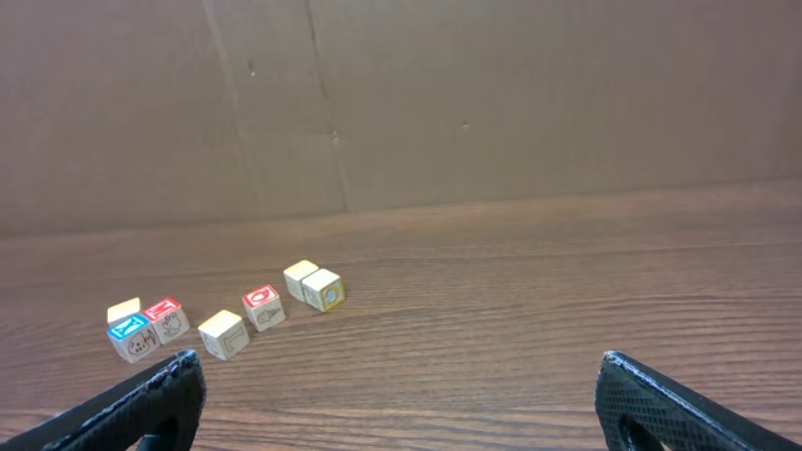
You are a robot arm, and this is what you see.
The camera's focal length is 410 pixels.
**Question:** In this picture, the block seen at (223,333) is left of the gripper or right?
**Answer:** left

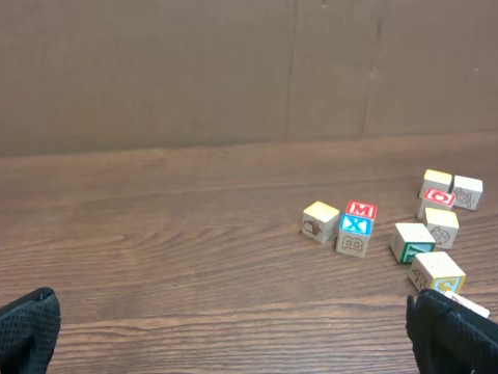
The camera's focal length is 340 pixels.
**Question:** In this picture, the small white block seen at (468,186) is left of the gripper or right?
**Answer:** right

